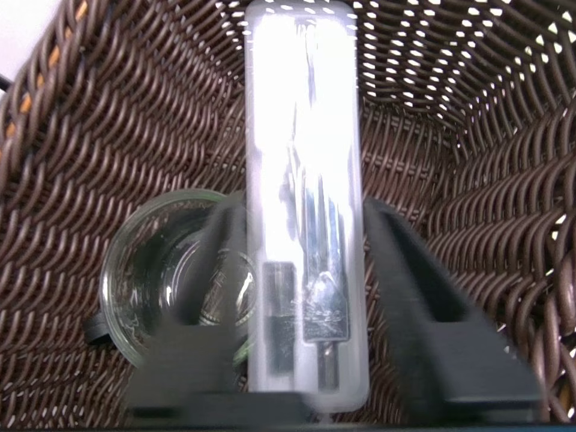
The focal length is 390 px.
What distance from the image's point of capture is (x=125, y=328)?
15.5cm

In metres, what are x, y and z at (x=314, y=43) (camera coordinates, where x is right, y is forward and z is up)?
(0.010, 0.158, 0.070)

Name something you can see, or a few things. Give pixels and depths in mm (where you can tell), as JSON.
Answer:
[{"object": "grey case", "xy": [305, 203], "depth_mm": 151}, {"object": "glass cup", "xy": [155, 282]}]

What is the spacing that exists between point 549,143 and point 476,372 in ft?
0.281

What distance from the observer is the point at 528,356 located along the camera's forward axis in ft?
0.341

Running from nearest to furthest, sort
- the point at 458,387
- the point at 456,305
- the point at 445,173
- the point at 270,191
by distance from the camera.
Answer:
1. the point at 458,387
2. the point at 456,305
3. the point at 270,191
4. the point at 445,173

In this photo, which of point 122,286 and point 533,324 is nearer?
point 533,324

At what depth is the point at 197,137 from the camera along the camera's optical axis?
0.219 metres

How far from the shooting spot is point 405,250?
13.7 centimetres

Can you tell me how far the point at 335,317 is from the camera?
147 millimetres

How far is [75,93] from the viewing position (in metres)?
0.146

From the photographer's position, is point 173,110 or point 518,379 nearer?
point 518,379

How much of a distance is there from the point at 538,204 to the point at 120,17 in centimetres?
16.9

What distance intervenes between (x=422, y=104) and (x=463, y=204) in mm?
61

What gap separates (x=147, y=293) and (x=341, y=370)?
92mm

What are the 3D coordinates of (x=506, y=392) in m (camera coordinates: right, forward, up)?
(0.051, 0.091, -0.041)

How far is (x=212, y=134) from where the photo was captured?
226 millimetres

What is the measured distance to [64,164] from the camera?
0.499 ft
